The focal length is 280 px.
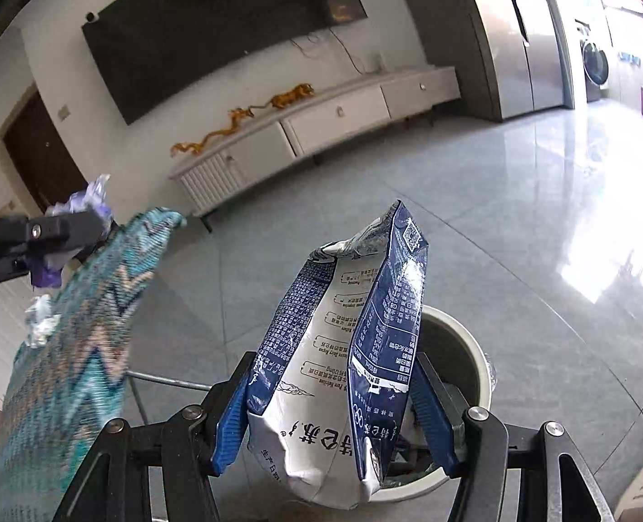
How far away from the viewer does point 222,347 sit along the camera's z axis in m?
0.794

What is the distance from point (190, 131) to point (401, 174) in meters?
1.203

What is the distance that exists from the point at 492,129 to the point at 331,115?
0.937 meters

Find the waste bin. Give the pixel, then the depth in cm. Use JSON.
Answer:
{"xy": [461, 341], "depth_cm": 27.7}

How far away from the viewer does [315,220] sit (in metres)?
1.129

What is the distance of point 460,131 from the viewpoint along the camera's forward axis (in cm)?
135.3

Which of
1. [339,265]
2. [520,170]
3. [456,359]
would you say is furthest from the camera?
[520,170]

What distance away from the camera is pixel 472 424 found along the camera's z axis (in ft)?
0.196

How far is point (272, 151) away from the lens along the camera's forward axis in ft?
4.516

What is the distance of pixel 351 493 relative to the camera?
0.206 ft

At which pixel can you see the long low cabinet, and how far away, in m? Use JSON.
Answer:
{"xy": [329, 118], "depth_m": 1.368}

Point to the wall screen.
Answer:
[220,41]

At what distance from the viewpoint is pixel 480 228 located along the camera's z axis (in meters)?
0.754

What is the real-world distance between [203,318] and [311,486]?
0.981 meters

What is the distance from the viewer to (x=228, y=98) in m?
1.374

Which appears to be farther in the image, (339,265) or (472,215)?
(472,215)

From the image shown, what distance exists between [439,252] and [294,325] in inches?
28.40

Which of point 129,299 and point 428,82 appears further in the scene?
point 428,82

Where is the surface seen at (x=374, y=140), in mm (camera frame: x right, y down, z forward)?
(318, -745, 1594)

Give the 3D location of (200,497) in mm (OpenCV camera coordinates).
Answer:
(-26, 48, 38)

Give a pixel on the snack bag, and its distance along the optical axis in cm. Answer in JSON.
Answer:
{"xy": [352, 363], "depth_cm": 8.6}
